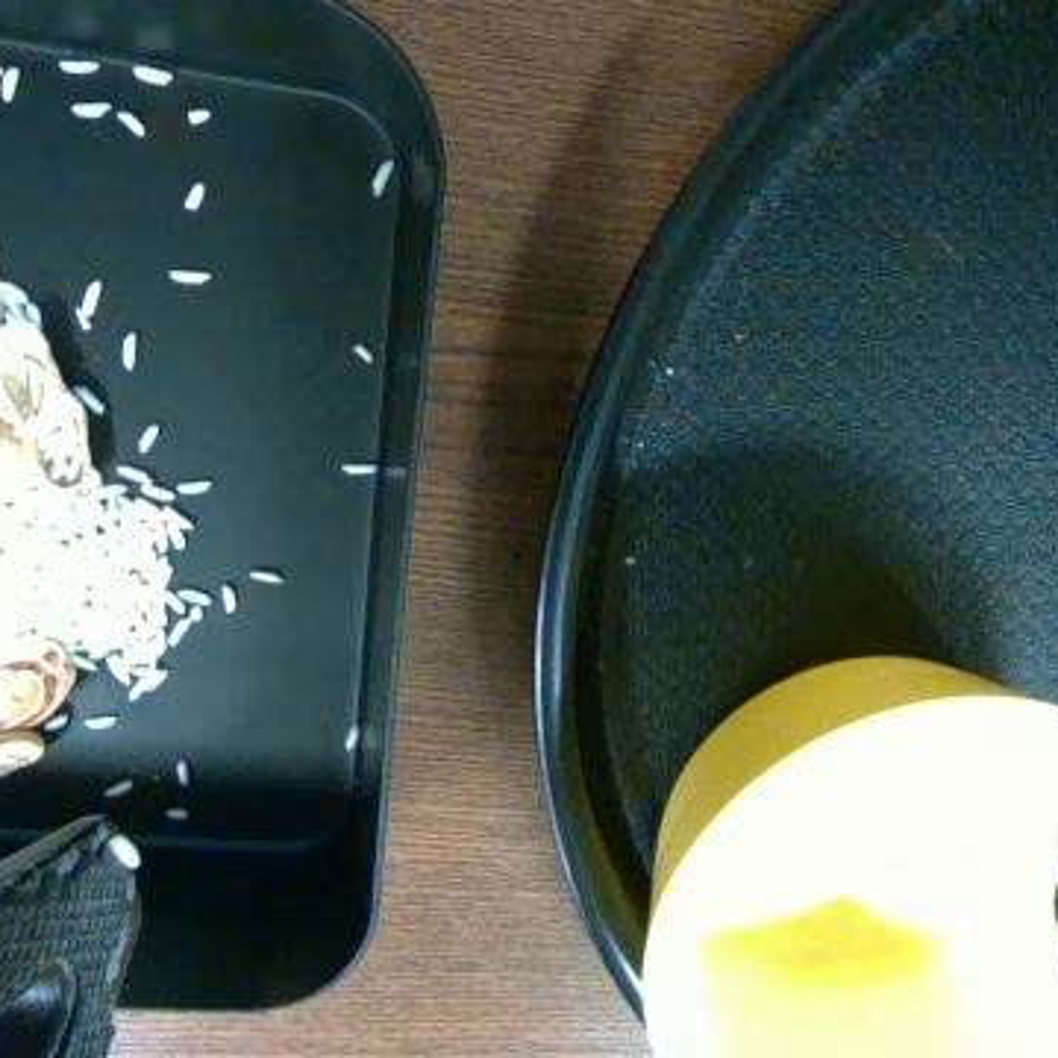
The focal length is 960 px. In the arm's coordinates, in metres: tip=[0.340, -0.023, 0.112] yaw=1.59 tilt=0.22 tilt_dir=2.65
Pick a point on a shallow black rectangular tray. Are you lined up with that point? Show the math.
Shallow black rectangular tray: at (312, 239)
Going straight down, the gripper lands at: (543, 564)
Gap right in the image ≈ -0.044 m
Gap up in the image ≈ 0.063 m
Image right, in the arm's axes = (cos(yaw), sin(yaw)) = (cos(1.59), sin(1.59)) = (-0.019, 1.000)
Image up, in the arm's axes = (-sin(yaw), cos(yaw)) = (-1.000, -0.019)
Move = gap right × image right + gap up × image up = -0.044 × (-0.019, 1.000) + 0.063 × (-1.000, -0.019) = (-0.062, -0.045) m
New position = tip + move = (0.340, -0.023) + (-0.062, -0.045) = (0.278, -0.068) m
Length of the move = √((-0.062)² + (-0.045)²) = 0.077 m
Lined up (within 0.02 m)? 0.077 ≥ 0.02, so no
